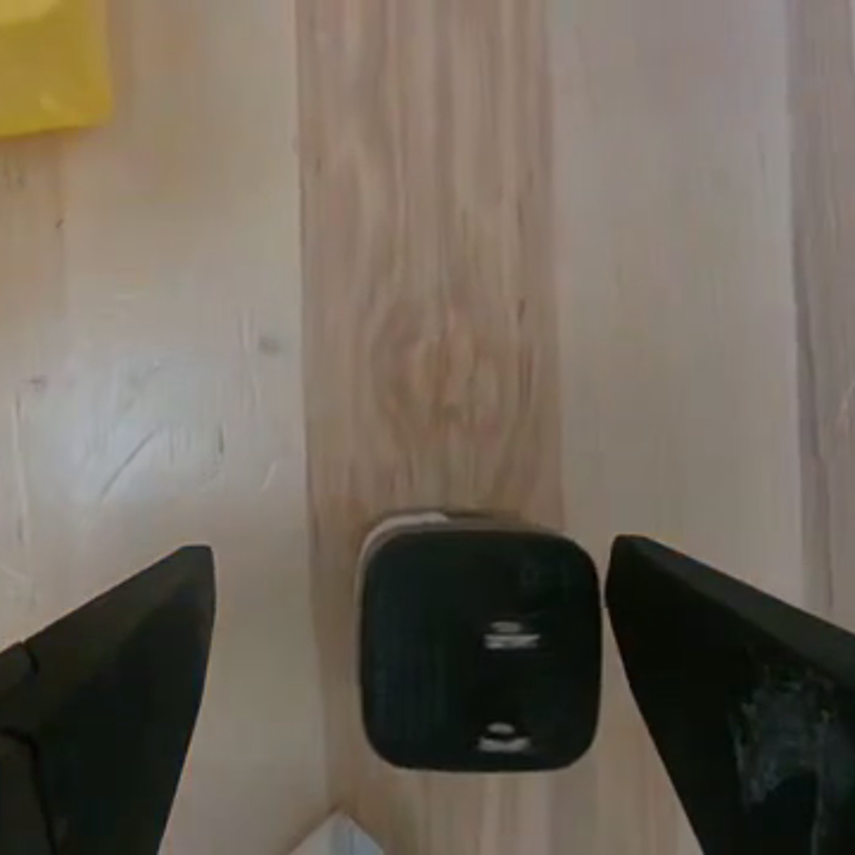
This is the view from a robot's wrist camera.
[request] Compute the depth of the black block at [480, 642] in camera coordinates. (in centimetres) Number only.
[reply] 10.6
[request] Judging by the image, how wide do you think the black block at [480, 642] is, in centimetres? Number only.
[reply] 3.4
